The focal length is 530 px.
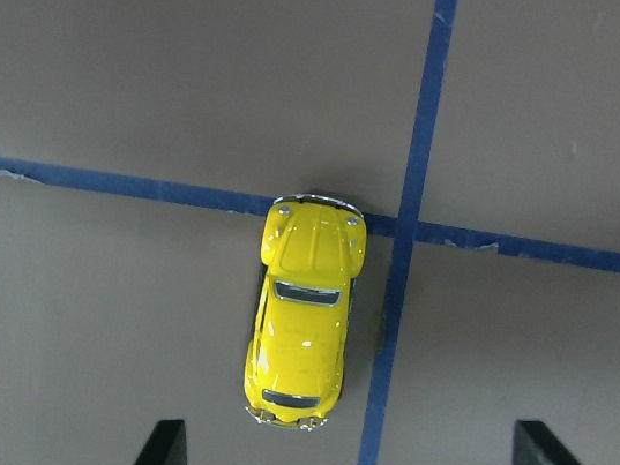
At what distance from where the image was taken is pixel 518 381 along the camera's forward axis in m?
0.265

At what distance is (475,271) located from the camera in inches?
10.15

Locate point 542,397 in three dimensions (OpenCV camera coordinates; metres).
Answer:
(0.116, 0.083, 0.267)

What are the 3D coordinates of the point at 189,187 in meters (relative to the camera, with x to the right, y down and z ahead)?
(-0.056, -0.021, 0.251)

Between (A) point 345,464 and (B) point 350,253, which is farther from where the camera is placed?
(A) point 345,464

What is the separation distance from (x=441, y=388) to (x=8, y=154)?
23.6cm

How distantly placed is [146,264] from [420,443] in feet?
0.535

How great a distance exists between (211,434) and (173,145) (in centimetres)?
14.4

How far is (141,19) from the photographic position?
24.1 centimetres

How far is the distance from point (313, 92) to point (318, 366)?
12.4cm

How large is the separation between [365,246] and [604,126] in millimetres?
126

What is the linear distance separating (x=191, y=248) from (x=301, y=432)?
10.7cm

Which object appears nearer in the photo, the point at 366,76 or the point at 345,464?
the point at 366,76

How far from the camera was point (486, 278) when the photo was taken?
0.848 ft

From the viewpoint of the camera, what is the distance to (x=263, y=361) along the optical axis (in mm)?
236

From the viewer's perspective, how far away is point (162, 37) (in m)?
0.242

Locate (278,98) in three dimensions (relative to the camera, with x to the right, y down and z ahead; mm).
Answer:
(-14, -62, 247)

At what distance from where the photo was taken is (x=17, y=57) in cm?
24.2

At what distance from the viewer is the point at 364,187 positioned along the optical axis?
252 mm

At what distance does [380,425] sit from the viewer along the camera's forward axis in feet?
0.879

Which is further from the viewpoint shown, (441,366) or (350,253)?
(441,366)
